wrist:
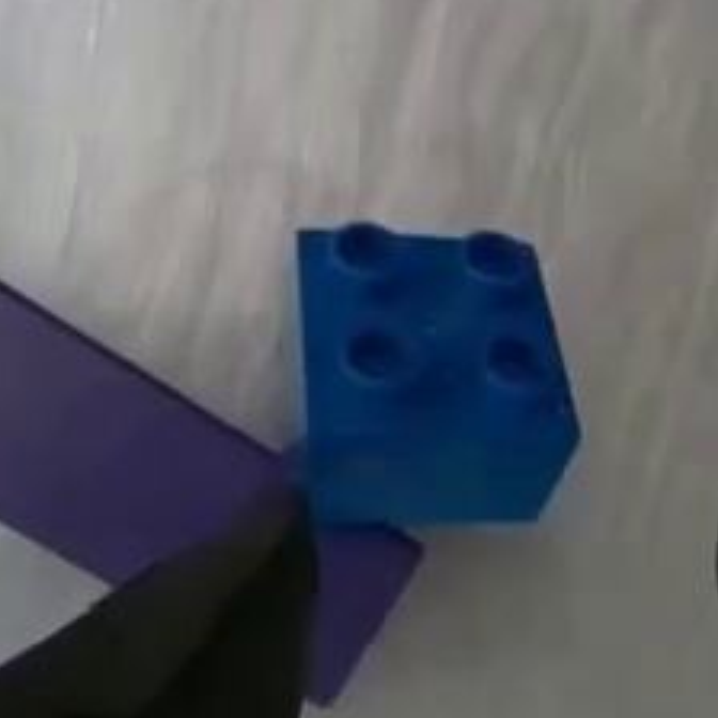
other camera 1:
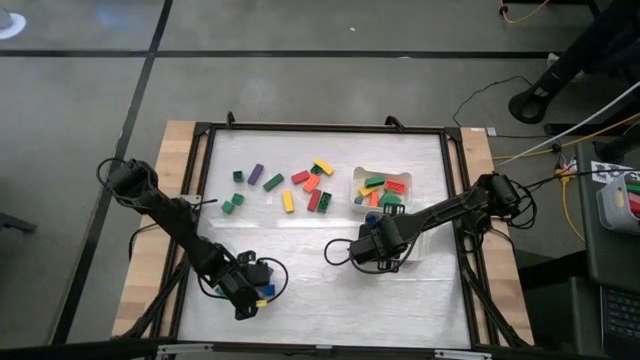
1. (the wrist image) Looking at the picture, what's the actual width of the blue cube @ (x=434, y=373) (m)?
0.029 m
